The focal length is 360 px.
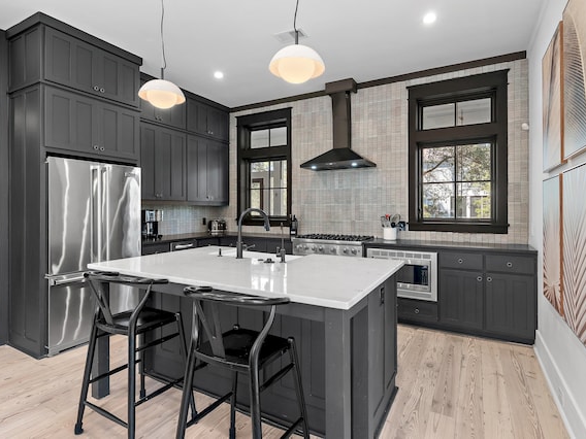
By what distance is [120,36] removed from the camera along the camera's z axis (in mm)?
3408

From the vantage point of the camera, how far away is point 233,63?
408cm

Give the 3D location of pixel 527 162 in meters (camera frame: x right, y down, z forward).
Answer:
(2.46, -0.60, 3.81)

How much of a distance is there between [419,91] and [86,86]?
3639mm

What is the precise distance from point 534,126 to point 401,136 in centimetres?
143

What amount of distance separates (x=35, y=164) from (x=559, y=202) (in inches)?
158

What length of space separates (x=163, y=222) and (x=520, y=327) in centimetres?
447

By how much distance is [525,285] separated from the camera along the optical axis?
132 inches

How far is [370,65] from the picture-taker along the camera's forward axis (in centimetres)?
416

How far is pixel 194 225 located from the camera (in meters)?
5.68

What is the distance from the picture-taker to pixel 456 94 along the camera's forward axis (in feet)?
13.9

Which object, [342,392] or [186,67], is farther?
[186,67]

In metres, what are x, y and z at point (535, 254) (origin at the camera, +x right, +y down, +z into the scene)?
(2.19, 0.31, 3.28)

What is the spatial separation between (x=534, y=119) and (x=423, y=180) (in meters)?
1.33

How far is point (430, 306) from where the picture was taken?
3.81m

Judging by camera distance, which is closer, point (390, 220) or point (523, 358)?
point (523, 358)

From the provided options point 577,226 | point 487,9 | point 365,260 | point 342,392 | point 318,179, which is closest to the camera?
point 342,392

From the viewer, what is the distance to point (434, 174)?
4.42 metres

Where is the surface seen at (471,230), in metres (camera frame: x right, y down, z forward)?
(2.03, 0.12, 4.11)

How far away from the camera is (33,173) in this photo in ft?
10.2

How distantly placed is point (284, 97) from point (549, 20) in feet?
10.8

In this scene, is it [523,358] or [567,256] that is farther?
[523,358]

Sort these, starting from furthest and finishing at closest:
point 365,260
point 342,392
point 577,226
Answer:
1. point 365,260
2. point 577,226
3. point 342,392
